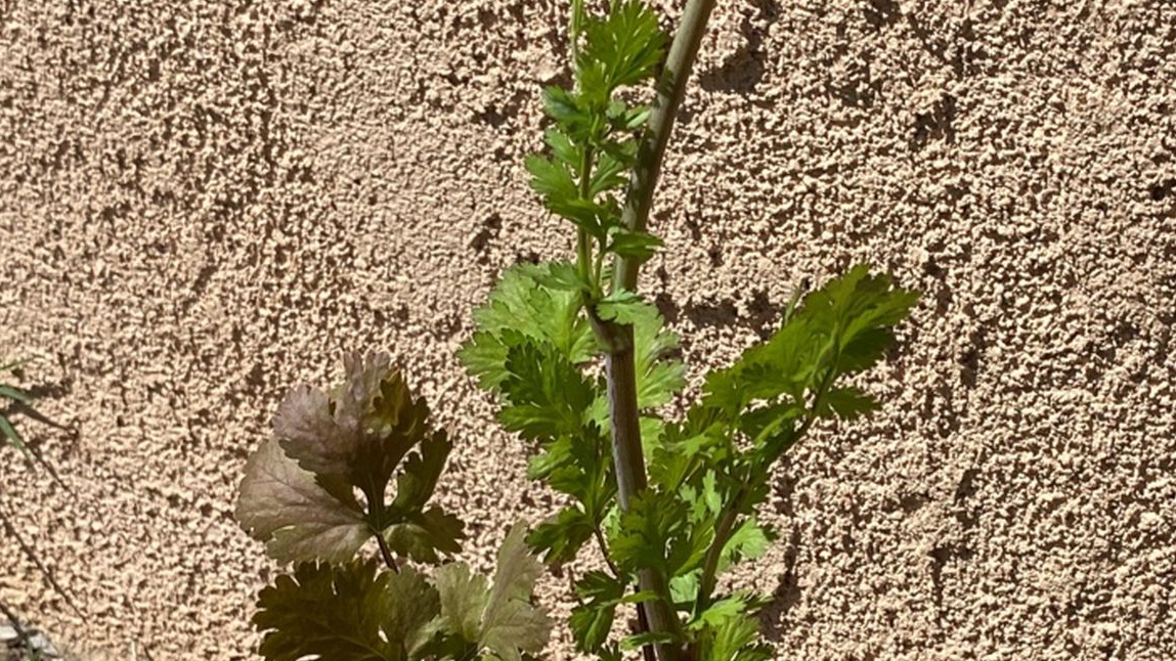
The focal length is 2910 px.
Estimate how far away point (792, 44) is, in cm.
93.1
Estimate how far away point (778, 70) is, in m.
0.938
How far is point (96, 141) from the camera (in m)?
1.095
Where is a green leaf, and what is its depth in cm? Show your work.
Position in the image: (349, 473)
Edges: (240, 520), (443, 433)
Size in the image = sqrt((443 - 240)^2 + (520 - 433)^2) = 221 px
Real size ≈ 6.2 cm
Depth = focal length * real size / size in the image = 2910 * 6.2 / 221 = 81.6 cm
